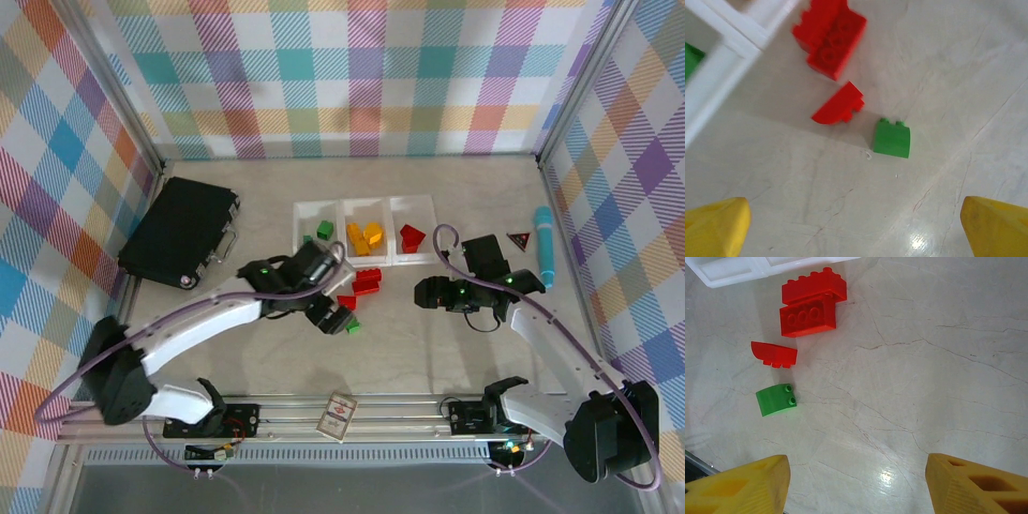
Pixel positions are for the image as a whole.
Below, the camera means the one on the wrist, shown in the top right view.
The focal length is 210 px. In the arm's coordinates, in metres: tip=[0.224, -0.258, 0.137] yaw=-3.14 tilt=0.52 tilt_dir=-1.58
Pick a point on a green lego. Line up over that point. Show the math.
Green lego: pixel (892, 140)
Going straight down, the gripper lands at: (853, 171)
Gap right in the image ≈ 0.034 m
Gap up in the image ≈ 0.031 m
Image right, in the arm's axes = (cos(yaw), sin(yaw)) = (cos(-3.14), sin(-3.14)) = (-1.000, -0.002)
Image up, in the arm's axes = (-sin(yaw), cos(yaw)) = (0.002, -1.000)
Move = gap right × image right + gap up × image up = 0.034 × (-1.000, -0.002) + 0.031 × (0.002, -1.000) = (-0.034, -0.031) m
Goal = tip + move = (0.224, -0.258) + (-0.034, -0.031) = (0.190, -0.289) m
Distance to move = √((-0.034)² + (-0.031)²) = 0.046 m
Lined up before moving (within 0.02 m)? 0.046 ≥ 0.02, so no
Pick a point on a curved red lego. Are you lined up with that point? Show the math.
Curved red lego: pixel (837, 104)
Going straight down, the gripper lands at: (853, 171)
Gap right in the image ≈ -0.013 m
Gap up in the image ≈ 0.063 m
Image right, in the arm's axes = (cos(yaw), sin(yaw)) = (cos(-3.14), sin(-3.14)) = (-1.000, -0.002)
Image up, in the arm's axes = (-sin(yaw), cos(yaw)) = (0.002, -1.000)
Move = gap right × image right + gap up × image up = -0.013 × (-1.000, -0.002) + 0.063 × (0.002, -1.000) = (0.013, -0.063) m
Goal = tip + move = (0.224, -0.258) + (0.013, -0.063) = (0.237, -0.321) m
Distance to move = √(0.013² + (-0.063)²) = 0.064 m
Lined up (within 0.02 m)? 0.064 ≥ 0.02, so no
